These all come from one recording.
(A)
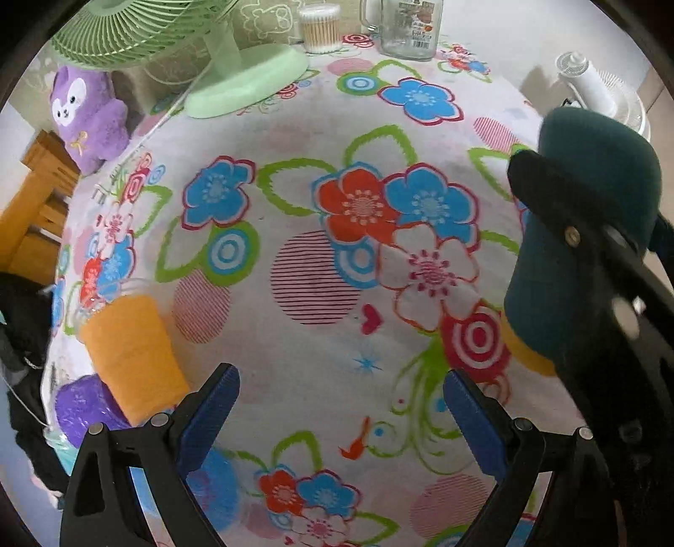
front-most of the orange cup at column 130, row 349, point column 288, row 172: orange cup at column 130, row 349
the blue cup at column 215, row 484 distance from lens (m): 0.14
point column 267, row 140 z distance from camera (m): 0.20
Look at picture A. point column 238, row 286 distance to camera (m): 0.17
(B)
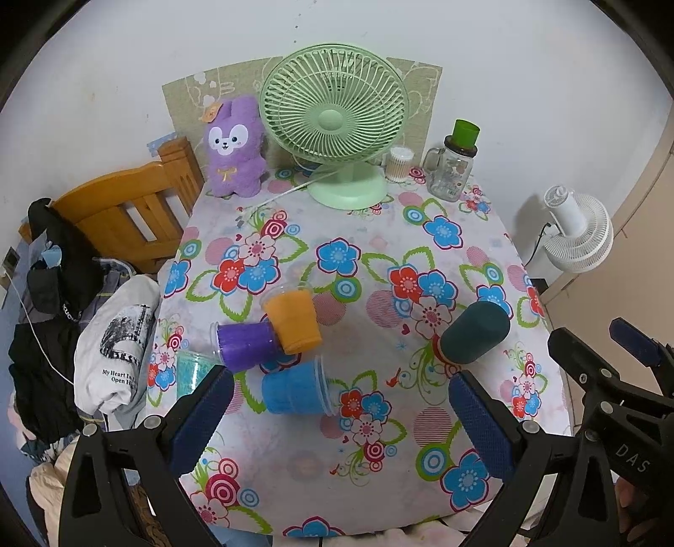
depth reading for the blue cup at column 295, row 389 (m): 0.27
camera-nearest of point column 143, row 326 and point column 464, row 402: point column 464, row 402
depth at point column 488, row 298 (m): 0.41
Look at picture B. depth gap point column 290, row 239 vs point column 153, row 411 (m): 0.17
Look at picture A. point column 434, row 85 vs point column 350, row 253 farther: point column 434, row 85
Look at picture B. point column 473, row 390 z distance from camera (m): 0.09
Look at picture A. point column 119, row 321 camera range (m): 0.11
